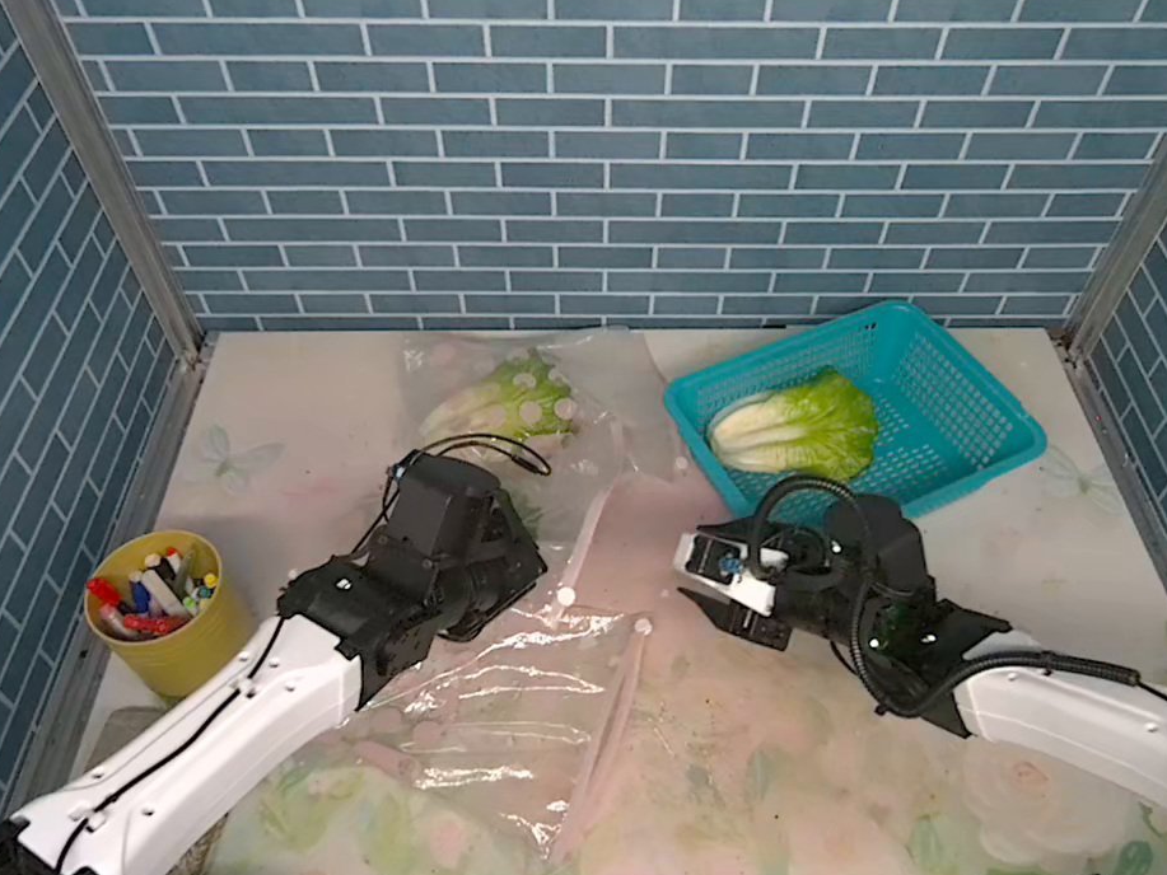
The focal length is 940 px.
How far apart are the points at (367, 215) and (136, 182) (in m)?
0.261
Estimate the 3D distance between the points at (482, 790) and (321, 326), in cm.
66.1
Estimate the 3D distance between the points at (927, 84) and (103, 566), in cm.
94.6
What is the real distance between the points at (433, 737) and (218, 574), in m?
0.247
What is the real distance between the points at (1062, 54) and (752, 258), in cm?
39.5
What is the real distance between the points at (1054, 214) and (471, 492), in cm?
86.1
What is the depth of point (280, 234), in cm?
115.0
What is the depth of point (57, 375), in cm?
97.8
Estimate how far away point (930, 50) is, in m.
0.969
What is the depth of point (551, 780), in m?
0.869
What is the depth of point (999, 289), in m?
1.223
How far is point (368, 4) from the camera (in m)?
0.929
